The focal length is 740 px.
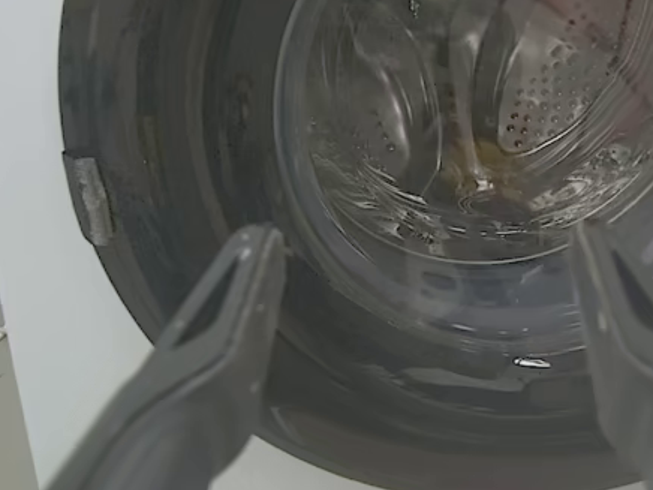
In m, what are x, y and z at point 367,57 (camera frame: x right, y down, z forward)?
(0.024, -0.108, 0.421)

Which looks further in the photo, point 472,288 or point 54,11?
point 472,288

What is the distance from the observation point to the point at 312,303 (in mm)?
446

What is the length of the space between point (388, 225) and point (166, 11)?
20.1 centimetres

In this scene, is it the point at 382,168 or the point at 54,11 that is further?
the point at 382,168

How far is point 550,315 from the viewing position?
1.564ft

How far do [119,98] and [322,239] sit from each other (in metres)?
0.144

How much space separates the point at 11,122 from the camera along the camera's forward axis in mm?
397

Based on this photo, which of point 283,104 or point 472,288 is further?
point 472,288

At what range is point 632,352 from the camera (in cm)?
7.5

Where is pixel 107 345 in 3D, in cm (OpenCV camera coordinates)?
(-12.9, 5.9, 46.8)

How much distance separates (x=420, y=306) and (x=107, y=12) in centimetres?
25.9

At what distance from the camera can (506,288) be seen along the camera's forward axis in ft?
1.616

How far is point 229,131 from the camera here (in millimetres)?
389

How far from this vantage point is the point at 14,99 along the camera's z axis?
391 mm

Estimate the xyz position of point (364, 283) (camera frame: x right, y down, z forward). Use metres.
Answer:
(0.025, 0.024, 0.468)

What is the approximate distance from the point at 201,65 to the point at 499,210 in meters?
0.224

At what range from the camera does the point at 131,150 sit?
37.4 cm

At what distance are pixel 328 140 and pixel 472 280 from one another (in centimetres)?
14.3

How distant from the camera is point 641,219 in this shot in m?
0.469

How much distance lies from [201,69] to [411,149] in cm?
15.3
